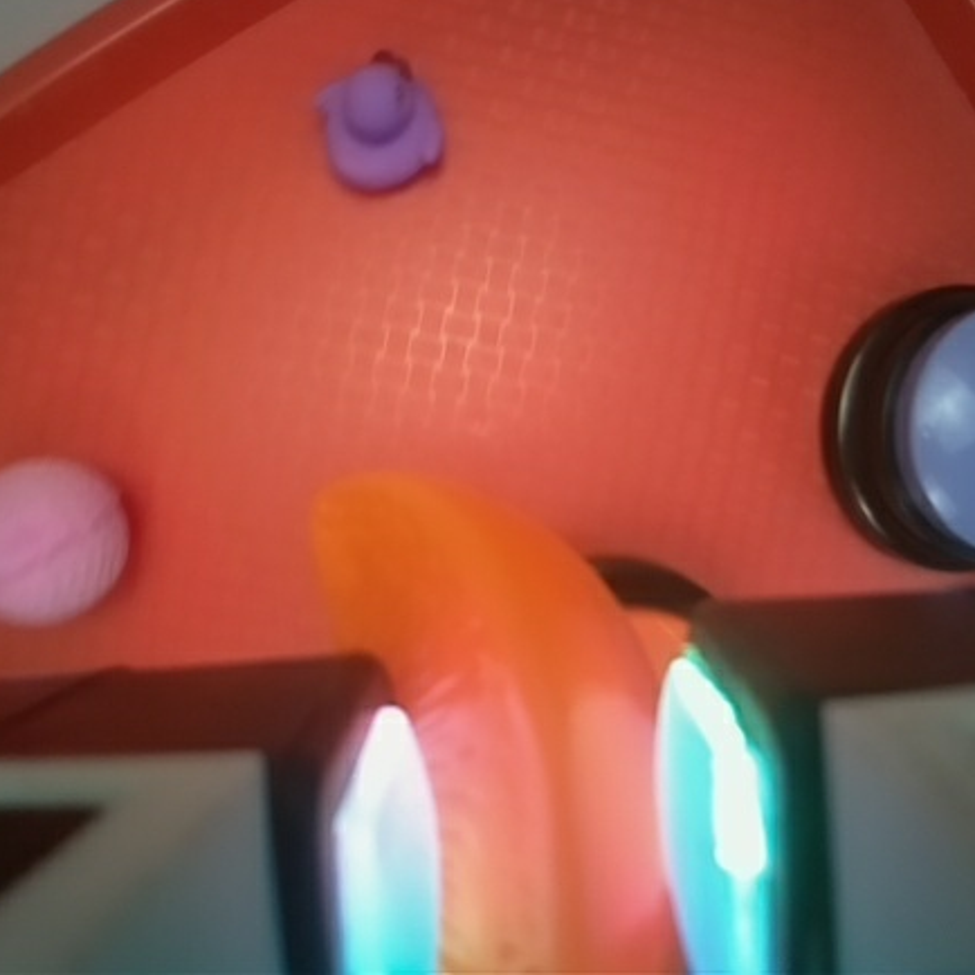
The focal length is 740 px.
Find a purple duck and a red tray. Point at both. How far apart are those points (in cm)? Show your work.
Purple duck: at (383, 120), depth ≈ 19.9 cm
Red tray: at (746, 122), depth ≈ 22.8 cm
Difference in the image plane ≈ 10.8 cm
Depth difference = 22.8 − 19.9 = 2.9 cm
Total distance = √(difference in the image plane² + depth difference²) = √(10.8² + 2.9²) = 11.2 cm
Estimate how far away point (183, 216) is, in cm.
21.2
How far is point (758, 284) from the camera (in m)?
0.23
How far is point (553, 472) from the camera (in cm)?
22.5
